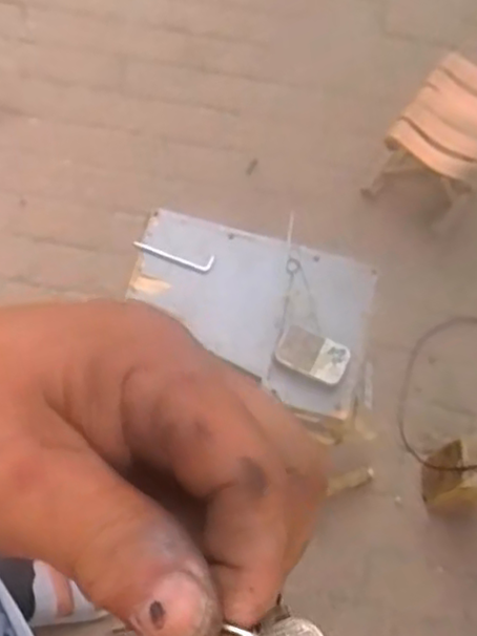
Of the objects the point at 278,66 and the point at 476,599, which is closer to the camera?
the point at 476,599

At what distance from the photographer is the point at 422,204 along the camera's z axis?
1.526 meters

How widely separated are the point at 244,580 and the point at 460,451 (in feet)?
3.541

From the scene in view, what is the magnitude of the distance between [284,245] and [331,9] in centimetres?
91.7

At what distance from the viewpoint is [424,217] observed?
1.520 metres

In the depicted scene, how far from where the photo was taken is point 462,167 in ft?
4.559

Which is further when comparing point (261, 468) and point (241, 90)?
point (241, 90)

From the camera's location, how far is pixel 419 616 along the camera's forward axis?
122.0 cm

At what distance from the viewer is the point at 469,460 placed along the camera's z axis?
1.156m

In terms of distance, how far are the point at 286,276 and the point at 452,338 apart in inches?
22.48

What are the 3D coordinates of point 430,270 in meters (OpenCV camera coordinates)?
(0.393, -0.097, 1.499)

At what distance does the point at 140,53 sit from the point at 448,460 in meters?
1.098

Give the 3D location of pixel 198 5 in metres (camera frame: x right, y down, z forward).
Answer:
(-0.094, -0.715, 1.699)

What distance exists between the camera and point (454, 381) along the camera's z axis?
1.384 m

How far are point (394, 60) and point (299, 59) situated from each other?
207 mm

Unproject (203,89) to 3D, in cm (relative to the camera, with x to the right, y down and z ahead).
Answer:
(-7.9, -50.4, 162.7)

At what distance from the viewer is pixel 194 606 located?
159mm

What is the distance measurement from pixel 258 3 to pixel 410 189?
22.80 inches

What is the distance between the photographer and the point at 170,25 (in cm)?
167.8

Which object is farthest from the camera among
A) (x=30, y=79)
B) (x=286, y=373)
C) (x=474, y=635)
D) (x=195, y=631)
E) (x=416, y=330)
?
(x=30, y=79)

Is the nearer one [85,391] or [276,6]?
[85,391]

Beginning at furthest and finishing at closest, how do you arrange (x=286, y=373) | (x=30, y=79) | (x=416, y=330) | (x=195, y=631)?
(x=30, y=79) → (x=416, y=330) → (x=286, y=373) → (x=195, y=631)

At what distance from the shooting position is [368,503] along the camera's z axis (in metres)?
1.314
